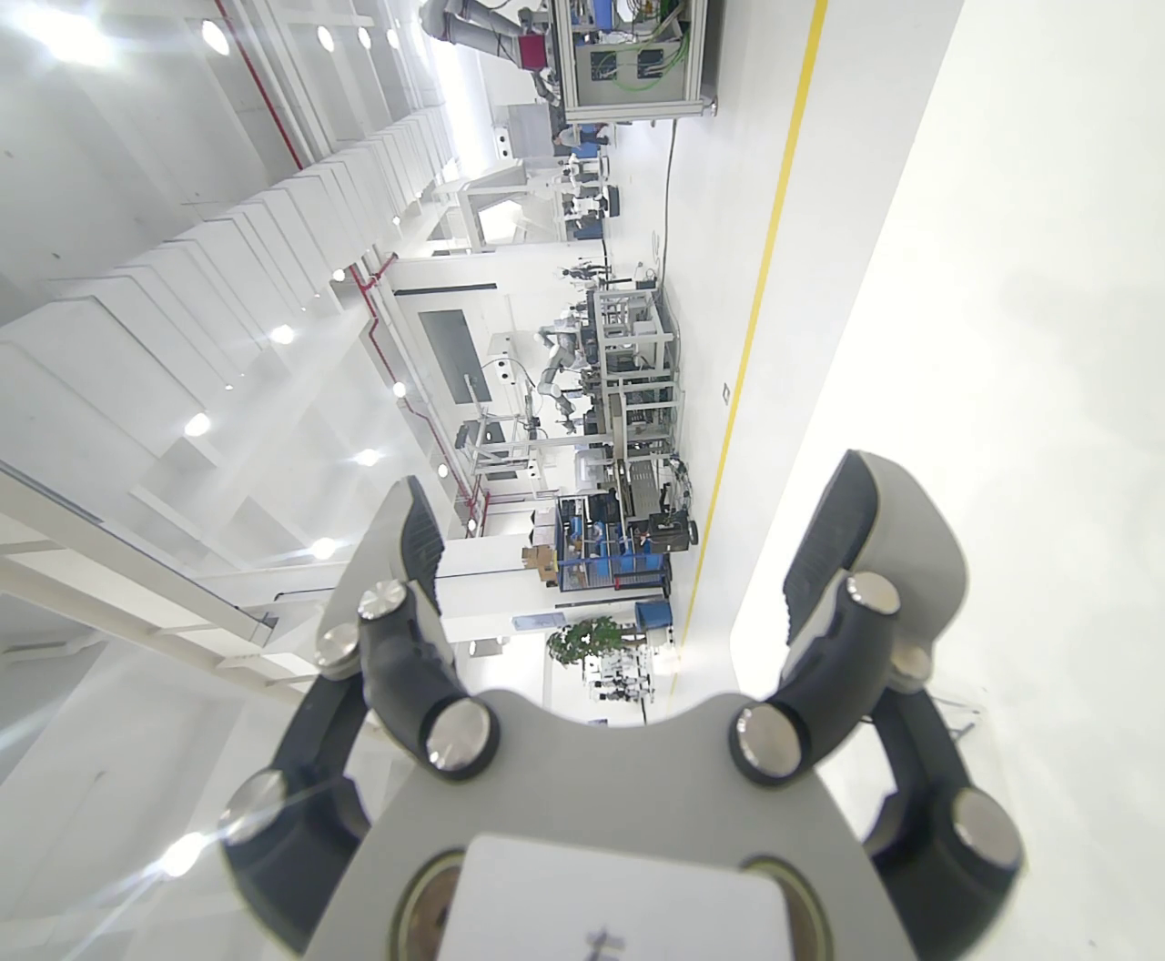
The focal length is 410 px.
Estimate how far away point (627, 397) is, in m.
4.553
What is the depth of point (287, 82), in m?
3.502
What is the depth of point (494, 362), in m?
6.427
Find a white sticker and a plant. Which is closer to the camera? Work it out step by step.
White sticker: pixel (528, 899), depth: about 4.4 cm
Plant: pixel (596, 635), depth: about 600.6 cm
Depths: 4.4 < 600.6
Closer: white sticker
